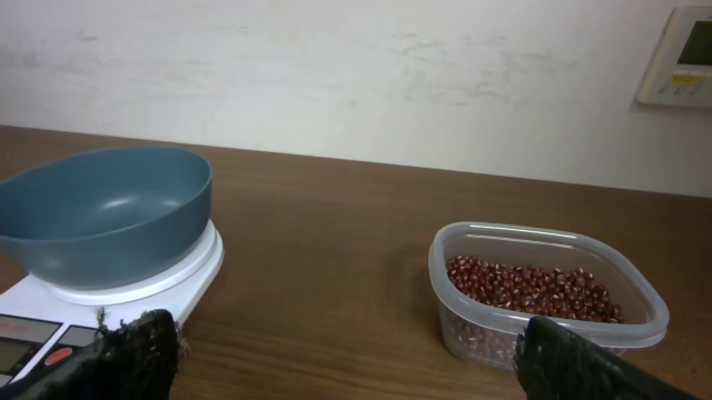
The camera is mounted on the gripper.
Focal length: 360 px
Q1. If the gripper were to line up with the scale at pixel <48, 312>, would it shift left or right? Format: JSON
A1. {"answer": "left"}

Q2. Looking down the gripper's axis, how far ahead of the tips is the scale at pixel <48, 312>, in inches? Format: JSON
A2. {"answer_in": 5.7}

